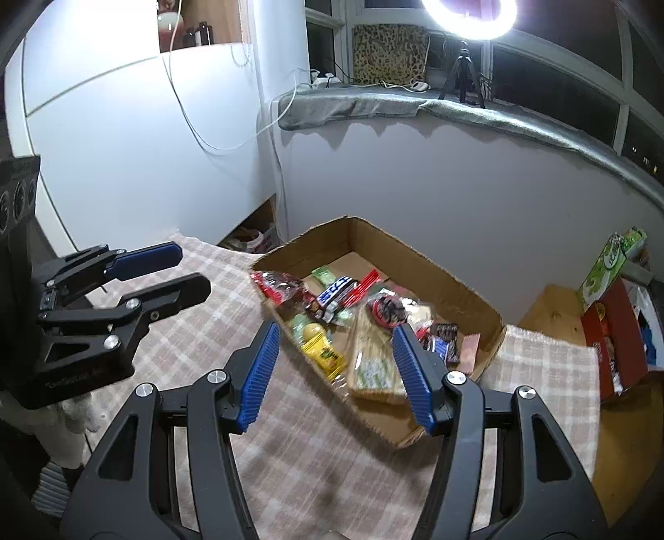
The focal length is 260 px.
**In terms of distance to the camera, which is greater: pixel column 370, row 150 or the yellow packet at column 326, row 353?**
pixel column 370, row 150

**How do pixel column 542, row 359 and pixel column 423, row 144 compare, which is closer to the camera?**
pixel column 542, row 359

**Checking: how far is pixel column 386, row 416 from my camera right now (cm)? Leave out the unit.**
21.1

**What distance is pixel column 164, row 73 from the camera at (cm)? Leave out the unit.**
33.3

**From where this photo was taken, how far away is pixel column 194, row 459 (cm)? Leave out the unit.**
4.1

**So how far away from us is pixel column 388, row 229 in this picture (cm)? Leave out the unit.**
75.9

